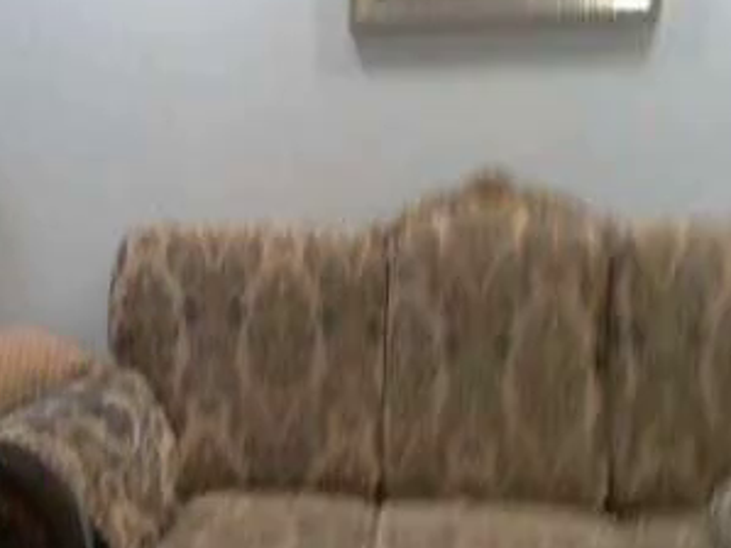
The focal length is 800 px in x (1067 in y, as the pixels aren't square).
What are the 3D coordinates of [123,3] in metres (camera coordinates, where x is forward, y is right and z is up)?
(2.302, -0.710, 0.593)

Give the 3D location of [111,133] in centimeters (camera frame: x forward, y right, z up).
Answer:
(232.4, -76.1, 31.8)

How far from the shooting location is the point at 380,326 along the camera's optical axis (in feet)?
6.681

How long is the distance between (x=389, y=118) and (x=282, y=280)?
0.504 meters

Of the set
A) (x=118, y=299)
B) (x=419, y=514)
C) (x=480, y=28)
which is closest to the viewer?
(x=419, y=514)

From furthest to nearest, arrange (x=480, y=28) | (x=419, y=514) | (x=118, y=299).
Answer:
(x=480, y=28)
(x=118, y=299)
(x=419, y=514)

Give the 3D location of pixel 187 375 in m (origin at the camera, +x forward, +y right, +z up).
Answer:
(2.017, -0.465, -0.196)

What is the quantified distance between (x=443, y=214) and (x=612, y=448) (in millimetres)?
588

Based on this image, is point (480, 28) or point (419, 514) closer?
point (419, 514)

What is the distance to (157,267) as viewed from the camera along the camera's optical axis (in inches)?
80.79

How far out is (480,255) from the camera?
203.9cm

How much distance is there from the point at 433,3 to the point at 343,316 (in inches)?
27.65

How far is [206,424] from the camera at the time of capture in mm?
2000

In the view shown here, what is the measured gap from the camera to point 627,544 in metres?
1.808

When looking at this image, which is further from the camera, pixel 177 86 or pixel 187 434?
pixel 177 86

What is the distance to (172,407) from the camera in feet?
6.583

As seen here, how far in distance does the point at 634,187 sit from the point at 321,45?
89.2 centimetres

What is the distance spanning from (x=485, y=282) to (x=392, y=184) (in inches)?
16.36

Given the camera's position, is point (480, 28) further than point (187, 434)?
Yes

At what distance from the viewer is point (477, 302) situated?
2.021 m

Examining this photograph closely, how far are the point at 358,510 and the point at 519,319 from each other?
523 millimetres

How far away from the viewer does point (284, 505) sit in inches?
74.47

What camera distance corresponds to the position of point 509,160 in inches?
90.54
